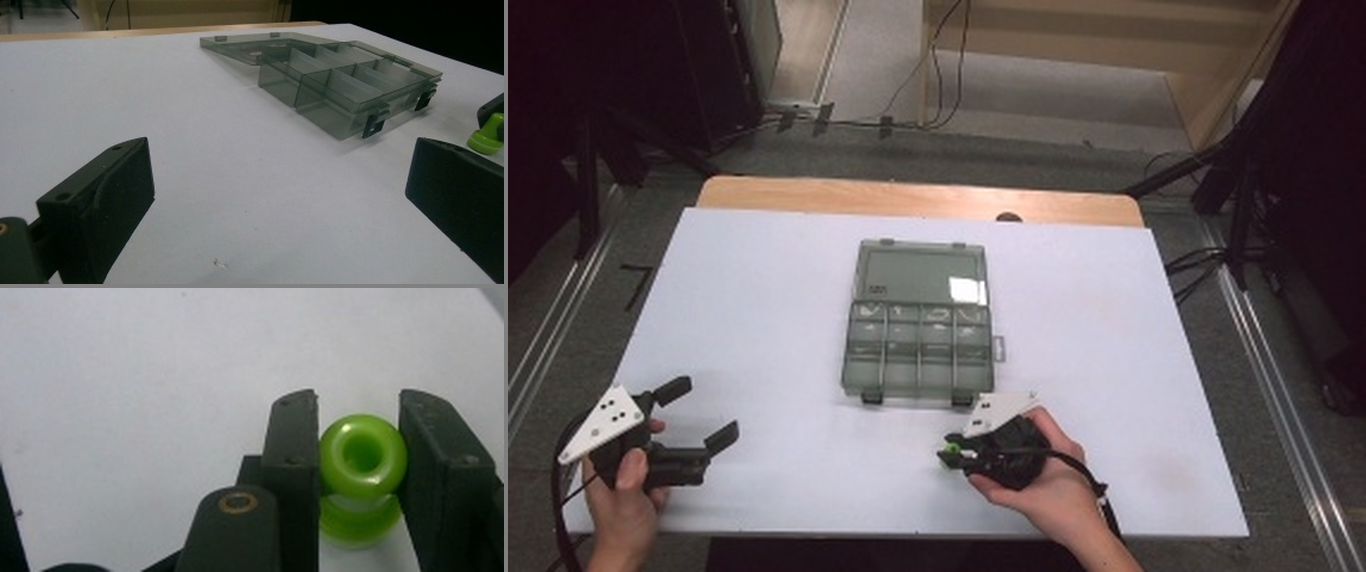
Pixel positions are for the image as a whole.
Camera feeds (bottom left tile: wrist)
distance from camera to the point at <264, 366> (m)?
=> 0.14 m
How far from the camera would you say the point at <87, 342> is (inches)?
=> 6 in
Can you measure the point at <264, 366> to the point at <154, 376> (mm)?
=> 34 mm
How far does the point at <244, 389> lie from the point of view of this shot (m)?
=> 0.14 m
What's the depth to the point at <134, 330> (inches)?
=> 6 in
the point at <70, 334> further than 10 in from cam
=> no
